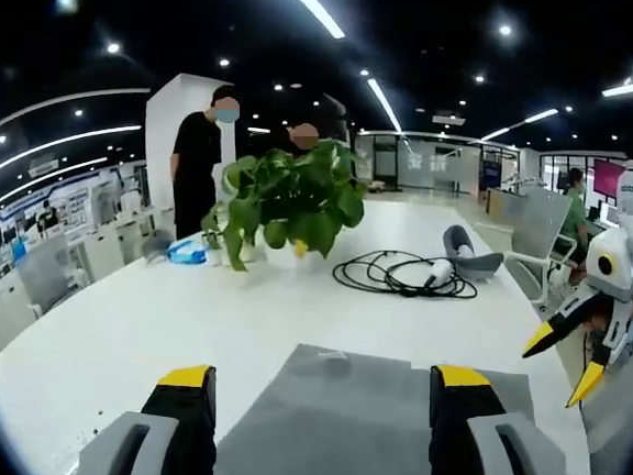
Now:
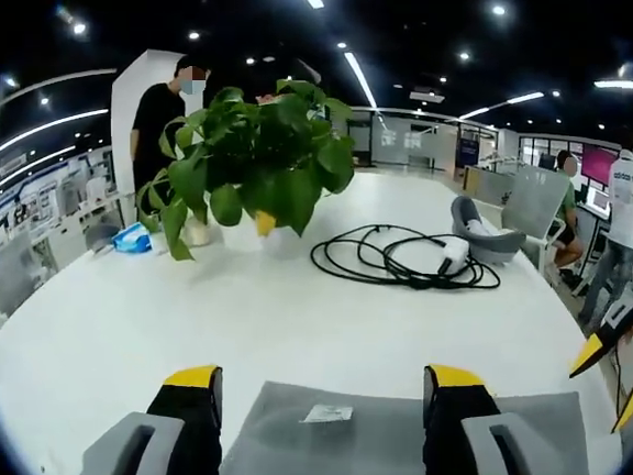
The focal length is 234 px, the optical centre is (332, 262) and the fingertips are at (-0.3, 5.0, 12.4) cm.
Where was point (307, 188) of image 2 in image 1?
[330, 225]
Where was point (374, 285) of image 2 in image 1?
[376, 294]
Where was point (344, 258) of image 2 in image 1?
[357, 275]
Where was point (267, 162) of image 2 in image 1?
[302, 205]
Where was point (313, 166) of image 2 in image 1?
[335, 209]
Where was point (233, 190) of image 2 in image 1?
[280, 224]
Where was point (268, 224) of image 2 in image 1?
[302, 249]
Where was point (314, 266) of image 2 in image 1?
[335, 280]
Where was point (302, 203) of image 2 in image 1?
[327, 235]
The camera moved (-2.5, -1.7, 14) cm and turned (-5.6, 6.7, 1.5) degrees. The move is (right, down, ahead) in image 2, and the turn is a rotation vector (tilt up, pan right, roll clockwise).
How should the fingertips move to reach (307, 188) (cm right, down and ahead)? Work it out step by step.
Match in image 1: (330, 225)
Lens distortion: too large to triangulate
Depth by eye ≈ 29.6 cm
Right of the camera ≈ -3.4 cm
Down from the camera ≈ -9.8 cm
From the fingertips = (right, down, depth) − fingertips = (-3.4, -9.8, 29.6) − (-0.3, 5.0, 12.4) = (-3.1, -14.8, 17.2) cm
Would closing now pinch that exact spot? no
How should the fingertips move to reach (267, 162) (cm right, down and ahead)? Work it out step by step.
Match in image 1: (302, 205)
Lens distortion: too large to triangulate
Depth by eye ≈ 29.2 cm
Right of the camera ≈ -9.0 cm
Down from the camera ≈ -13.9 cm
From the fingertips = (right, down, depth) − fingertips = (-9.0, -13.9, 29.2) − (-0.3, 5.0, 12.4) = (-8.7, -18.9, 16.8) cm
Would closing now pinch that exact spot? no
